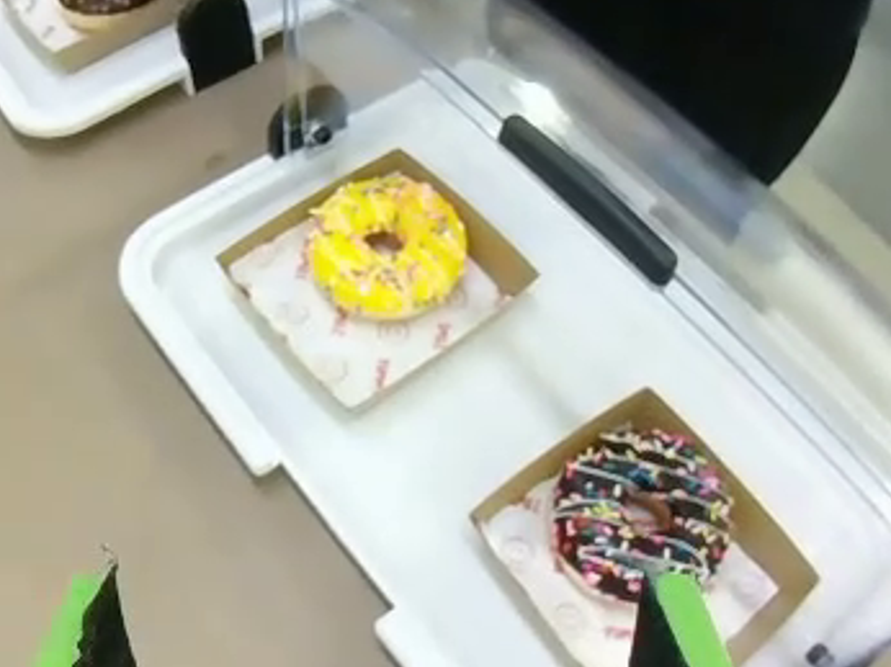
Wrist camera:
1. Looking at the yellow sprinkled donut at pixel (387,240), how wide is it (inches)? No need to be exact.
Looks like 4 inches.
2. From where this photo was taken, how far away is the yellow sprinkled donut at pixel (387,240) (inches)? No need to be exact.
It's 22 inches away.
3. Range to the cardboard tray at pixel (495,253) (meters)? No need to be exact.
The depth is 0.55 meters.
